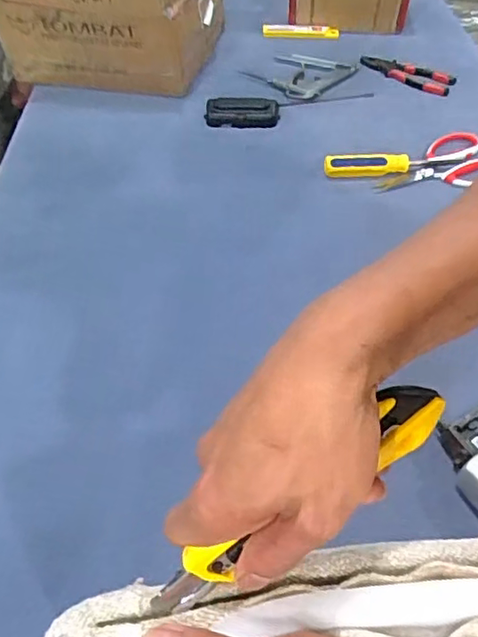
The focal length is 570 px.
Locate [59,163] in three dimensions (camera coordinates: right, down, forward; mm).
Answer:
(-261, -227, 832)

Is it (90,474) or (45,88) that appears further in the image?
(45,88)

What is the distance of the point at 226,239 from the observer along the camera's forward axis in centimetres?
68.5

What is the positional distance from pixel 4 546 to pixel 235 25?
0.963 m

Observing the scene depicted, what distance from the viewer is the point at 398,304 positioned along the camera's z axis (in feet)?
0.746

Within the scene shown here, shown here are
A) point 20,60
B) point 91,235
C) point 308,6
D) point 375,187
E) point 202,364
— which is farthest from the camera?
point 308,6

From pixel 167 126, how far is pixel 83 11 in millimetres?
193

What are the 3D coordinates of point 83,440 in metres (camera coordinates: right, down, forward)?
(-0.144, 0.112, 0.547)

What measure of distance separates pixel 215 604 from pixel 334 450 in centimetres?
11.5

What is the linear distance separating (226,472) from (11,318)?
1.597 ft

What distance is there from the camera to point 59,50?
0.862 m

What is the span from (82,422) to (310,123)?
1.821 ft

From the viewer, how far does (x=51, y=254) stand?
69.8 centimetres

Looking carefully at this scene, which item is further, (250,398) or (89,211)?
(89,211)

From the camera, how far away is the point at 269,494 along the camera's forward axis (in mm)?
234

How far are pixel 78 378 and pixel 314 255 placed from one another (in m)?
0.301

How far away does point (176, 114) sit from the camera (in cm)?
87.0

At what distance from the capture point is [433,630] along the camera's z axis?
282mm

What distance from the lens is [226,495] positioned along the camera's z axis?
0.802 feet

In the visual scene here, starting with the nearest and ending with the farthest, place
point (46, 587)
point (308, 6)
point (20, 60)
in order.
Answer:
point (46, 587) → point (20, 60) → point (308, 6)

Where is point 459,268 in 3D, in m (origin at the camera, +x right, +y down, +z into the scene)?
(0.090, -0.020, 0.229)

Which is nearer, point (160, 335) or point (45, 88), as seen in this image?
point (160, 335)

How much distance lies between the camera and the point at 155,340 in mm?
608
